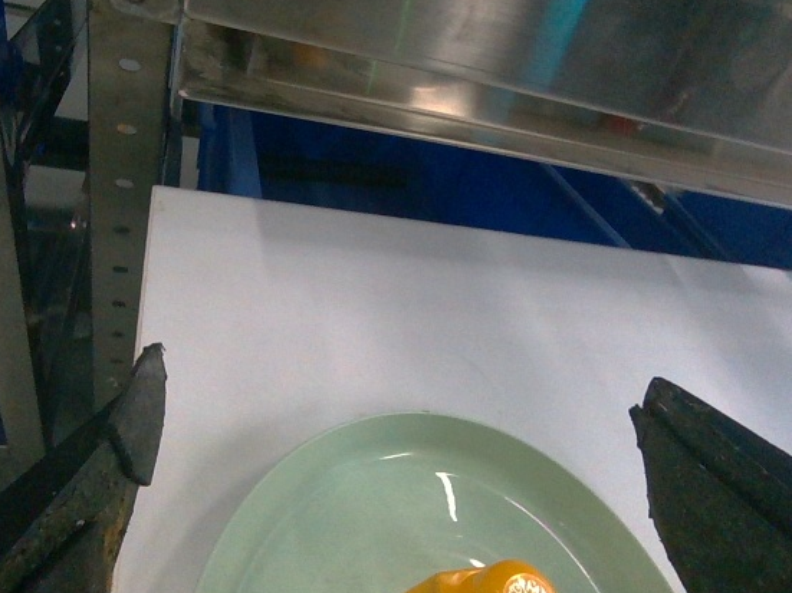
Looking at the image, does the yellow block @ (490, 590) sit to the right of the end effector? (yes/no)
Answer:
Yes
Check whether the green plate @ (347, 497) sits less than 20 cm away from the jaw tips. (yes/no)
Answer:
Yes
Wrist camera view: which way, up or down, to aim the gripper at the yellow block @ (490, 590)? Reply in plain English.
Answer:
The answer is down.
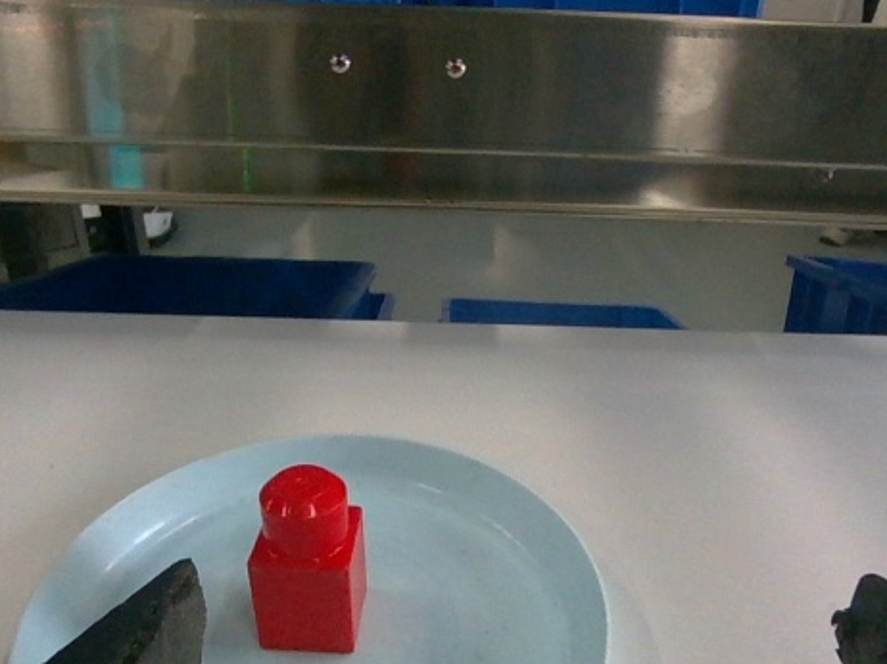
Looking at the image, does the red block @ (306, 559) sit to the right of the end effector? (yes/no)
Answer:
No
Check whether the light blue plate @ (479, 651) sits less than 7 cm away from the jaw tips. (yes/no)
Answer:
No
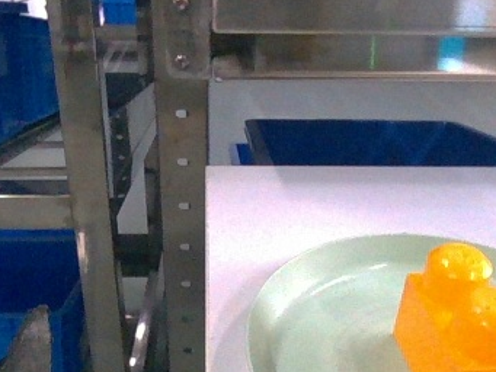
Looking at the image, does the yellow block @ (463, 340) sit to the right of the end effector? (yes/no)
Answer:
Yes
